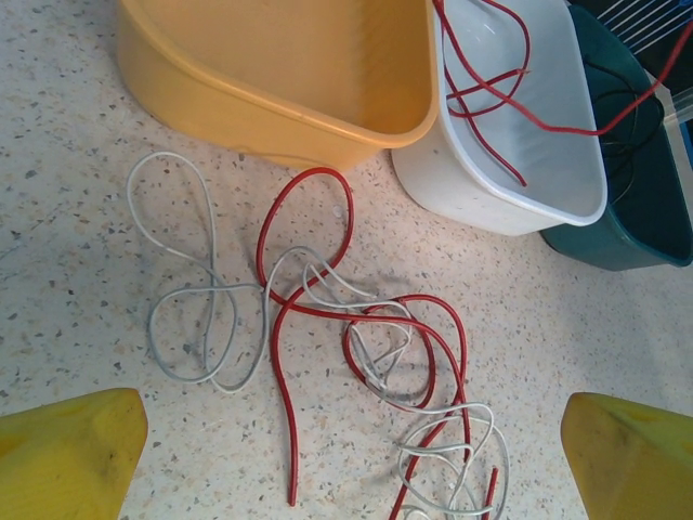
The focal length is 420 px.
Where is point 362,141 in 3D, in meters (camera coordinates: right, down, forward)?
(0.007, -0.053, 0.191)

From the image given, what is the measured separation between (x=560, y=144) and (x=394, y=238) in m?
0.174

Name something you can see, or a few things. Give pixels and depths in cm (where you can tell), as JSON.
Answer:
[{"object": "teal tub", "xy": [638, 233]}, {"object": "white tub", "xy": [509, 184]}, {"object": "orange tub", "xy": [271, 98], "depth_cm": 16.8}, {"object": "red strand", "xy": [279, 369]}, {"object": "white strand", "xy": [213, 286]}]

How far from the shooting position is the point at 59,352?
161 mm

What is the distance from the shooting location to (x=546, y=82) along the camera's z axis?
35.9 cm

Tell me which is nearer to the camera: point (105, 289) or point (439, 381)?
point (105, 289)

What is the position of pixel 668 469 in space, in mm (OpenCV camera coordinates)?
(49, 32, 64)

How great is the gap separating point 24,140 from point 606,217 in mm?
354

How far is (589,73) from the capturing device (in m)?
0.457

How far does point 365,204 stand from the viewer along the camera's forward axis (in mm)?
268

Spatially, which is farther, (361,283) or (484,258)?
(484,258)

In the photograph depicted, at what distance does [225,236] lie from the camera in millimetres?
211

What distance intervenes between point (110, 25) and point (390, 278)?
202mm

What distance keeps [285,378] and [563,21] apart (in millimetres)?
372

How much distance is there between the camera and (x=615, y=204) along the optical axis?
44.2cm

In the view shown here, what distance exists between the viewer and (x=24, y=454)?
6.4cm

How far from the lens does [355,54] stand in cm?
29.0

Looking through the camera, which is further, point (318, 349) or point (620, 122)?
point (620, 122)
